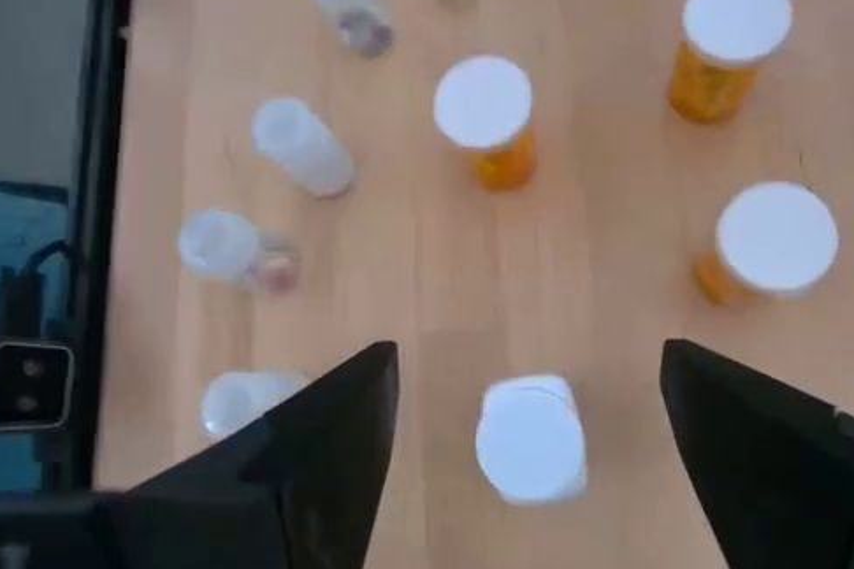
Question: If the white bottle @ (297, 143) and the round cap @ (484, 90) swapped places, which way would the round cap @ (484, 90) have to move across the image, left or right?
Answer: left

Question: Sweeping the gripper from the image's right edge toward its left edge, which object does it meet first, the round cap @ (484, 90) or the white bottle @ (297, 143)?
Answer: the round cap

